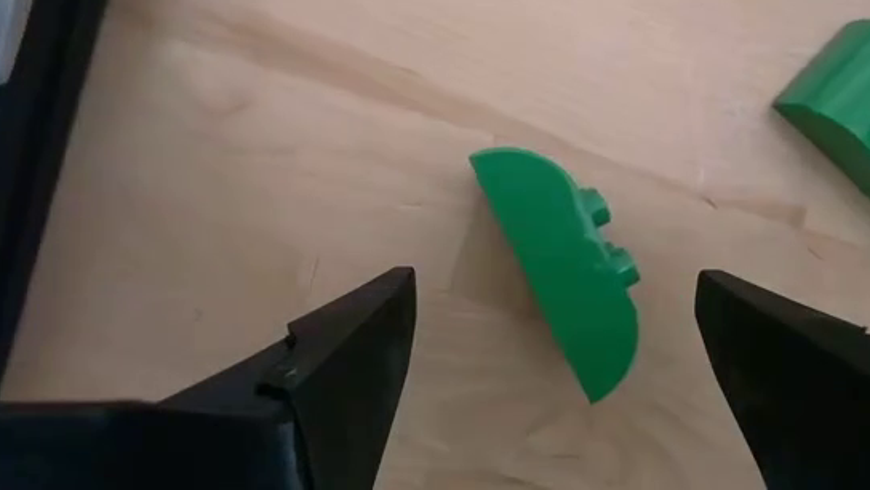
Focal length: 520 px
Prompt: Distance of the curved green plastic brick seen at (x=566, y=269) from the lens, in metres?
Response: About 0.125 m

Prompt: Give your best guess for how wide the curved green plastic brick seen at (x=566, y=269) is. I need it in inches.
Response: About 0.8 in

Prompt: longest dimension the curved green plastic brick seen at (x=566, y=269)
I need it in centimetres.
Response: About 6.0 cm

